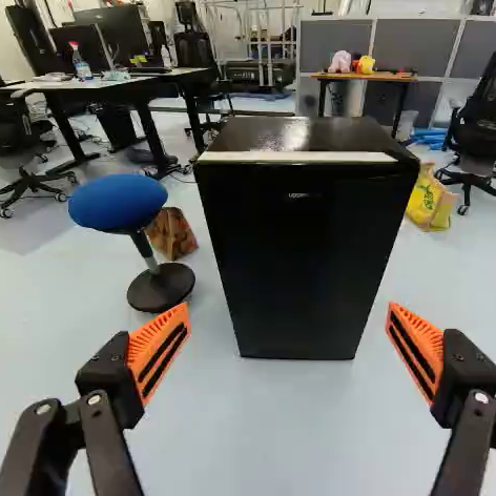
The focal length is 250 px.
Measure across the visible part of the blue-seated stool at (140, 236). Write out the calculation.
Physical span ≈ 58.5 cm
Edge pixels: (100, 178), (183, 299)
Span in the image = √((183 - 100)² + (299 - 178)²) = 147 px
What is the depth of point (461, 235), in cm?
161.7
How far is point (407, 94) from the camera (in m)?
2.79
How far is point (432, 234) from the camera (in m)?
1.63
